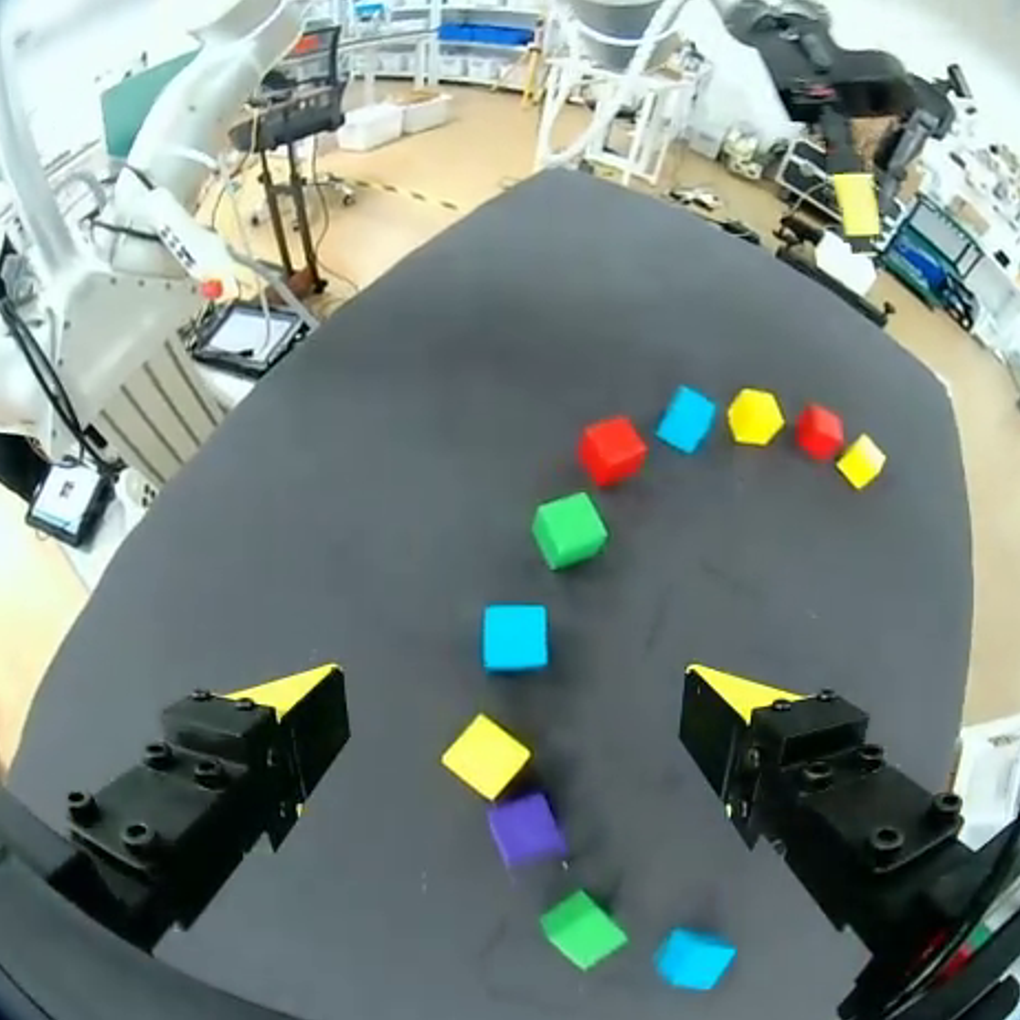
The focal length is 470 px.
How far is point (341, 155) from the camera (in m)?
2.017
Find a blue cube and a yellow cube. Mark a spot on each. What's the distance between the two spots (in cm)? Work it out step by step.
Blue cube: at (515, 634), depth: about 22.6 cm
Yellow cube: at (489, 756), depth: about 19.6 cm
Difference in the image plane: about 5.4 cm
Depth difference = 22.6 - 19.6 = 3.0 cm
Total distance = sqrt(difference in the image plane^2 + depth difference^2) = sqrt(5.4^2 + 3.0^2) = 6.2 cm
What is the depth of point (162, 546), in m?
0.241
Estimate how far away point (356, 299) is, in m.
0.361
